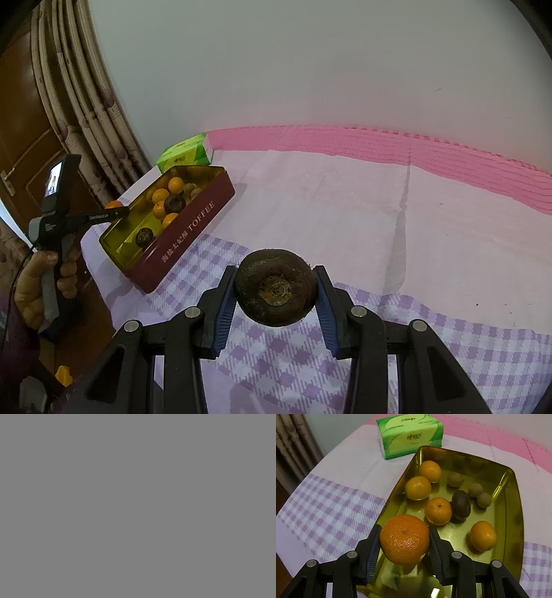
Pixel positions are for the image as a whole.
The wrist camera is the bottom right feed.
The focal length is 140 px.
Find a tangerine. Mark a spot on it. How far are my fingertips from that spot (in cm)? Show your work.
Where the fingertips would meet: pixel (403, 528), depth ≈ 13.1 cm
Tangerine: pixel (404, 540), depth ≈ 9.3 cm
Ahead = object depth - fingertip depth = 9.3 - 13.1 = -3.8 cm
Right of the fingertips ≈ 0.1 cm
Down from the fingertips ≈ -0.1 cm
Distance = sqrt(ahead^2 + right^2 + down^2) = sqrt((-3.8)^2 + 0.1^2 + (-0.1)^2) = 3.8 cm
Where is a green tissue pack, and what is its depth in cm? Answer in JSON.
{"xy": [409, 436], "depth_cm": 26.4}
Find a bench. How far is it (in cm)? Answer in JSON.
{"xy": [330, 506], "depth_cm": 22.7}
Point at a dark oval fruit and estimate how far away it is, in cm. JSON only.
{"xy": [460, 505], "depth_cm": 17.3}
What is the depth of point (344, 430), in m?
0.685
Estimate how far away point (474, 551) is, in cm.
16.1
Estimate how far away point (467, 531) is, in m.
0.181
